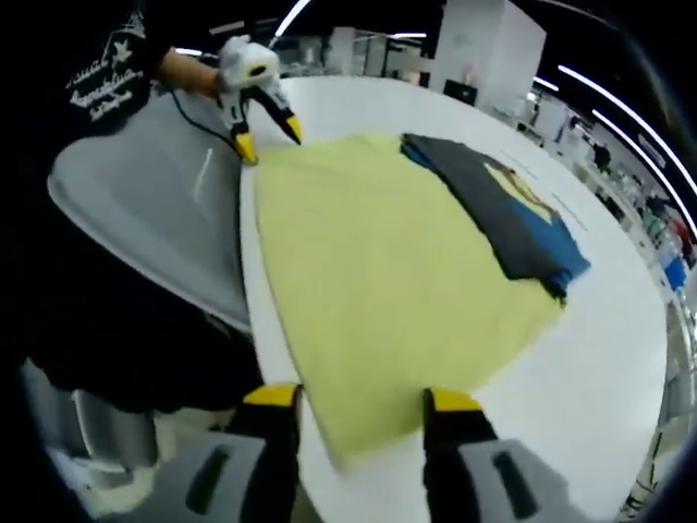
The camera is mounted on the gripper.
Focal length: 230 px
The scene depth at the spot at pixel 241,324 is 5.8 inches.
The depth of the spot at pixel 232,238 exceeds that of the spot at pixel 524,359 by 1.9 inches.
Along the viewing axis, the spot at pixel 423,269 lies beyond the spot at pixel 471,330 by 1.1 inches.
The spot at pixel 302,106 has a depth from the camera of 18.5 inches.
From the spot at pixel 310,455 to the spot at pixel 241,324 it is 4.0 inches.
The scene depth at the spot at pixel 310,455 is 3.8 inches.
